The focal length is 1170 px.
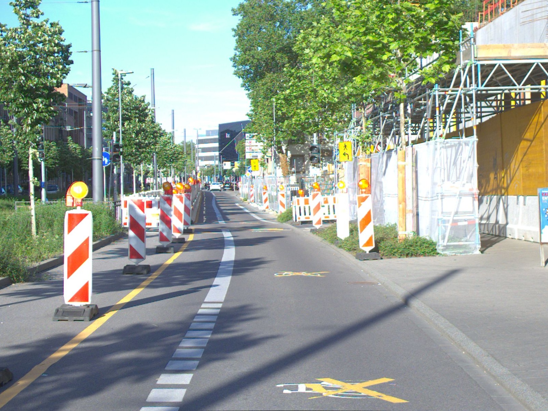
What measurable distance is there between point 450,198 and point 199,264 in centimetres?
510

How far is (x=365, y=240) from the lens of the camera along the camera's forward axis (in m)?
25.8

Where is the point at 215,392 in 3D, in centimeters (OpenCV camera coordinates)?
(-42, 133, 844)

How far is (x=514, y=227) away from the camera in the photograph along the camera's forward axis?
28082 millimetres

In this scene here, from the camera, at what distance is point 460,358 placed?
33.5 feet

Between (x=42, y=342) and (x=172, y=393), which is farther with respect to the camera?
(x=42, y=342)

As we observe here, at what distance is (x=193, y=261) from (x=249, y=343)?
1151 centimetres

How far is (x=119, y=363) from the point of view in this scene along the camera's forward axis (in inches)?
386

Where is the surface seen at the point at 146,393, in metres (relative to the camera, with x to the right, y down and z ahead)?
(-0.90, 1.33, 8.35)

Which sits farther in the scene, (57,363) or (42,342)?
(42,342)

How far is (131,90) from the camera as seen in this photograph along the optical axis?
51528mm

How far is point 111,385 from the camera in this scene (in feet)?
28.4

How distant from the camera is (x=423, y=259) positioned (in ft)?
71.5

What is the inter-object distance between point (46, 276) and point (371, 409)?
36.2ft

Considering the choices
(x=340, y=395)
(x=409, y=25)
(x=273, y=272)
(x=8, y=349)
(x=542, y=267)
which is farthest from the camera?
(x=409, y=25)

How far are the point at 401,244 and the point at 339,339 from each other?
12165 mm

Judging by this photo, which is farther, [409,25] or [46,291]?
[409,25]

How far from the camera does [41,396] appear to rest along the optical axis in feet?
27.0

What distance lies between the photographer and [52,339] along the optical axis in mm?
11174

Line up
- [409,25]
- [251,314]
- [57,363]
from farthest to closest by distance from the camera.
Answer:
[409,25] > [251,314] > [57,363]

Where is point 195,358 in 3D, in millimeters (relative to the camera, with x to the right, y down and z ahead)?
(-673, 1302, 10097)

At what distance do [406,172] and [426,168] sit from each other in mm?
3445

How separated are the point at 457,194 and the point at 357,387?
1474 centimetres
